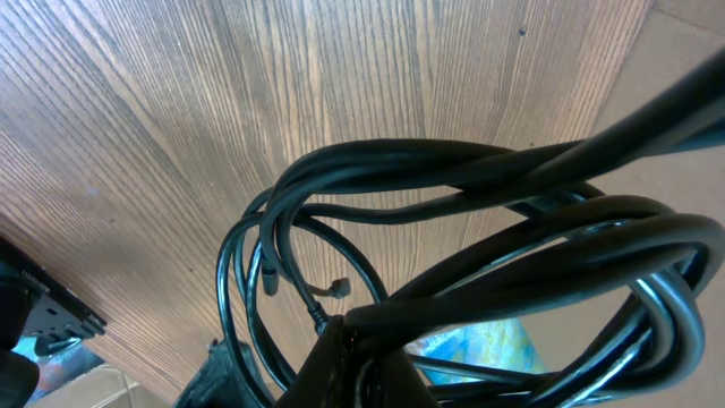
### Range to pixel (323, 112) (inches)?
The depth is 15.5 in.

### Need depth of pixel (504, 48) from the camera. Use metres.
0.396 m from the camera.

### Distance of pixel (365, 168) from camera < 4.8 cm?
no

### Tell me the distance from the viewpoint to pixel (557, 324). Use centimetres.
The depth is 73.3 cm.

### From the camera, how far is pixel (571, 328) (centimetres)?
Its depth is about 69.0 cm.

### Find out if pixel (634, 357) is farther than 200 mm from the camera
no

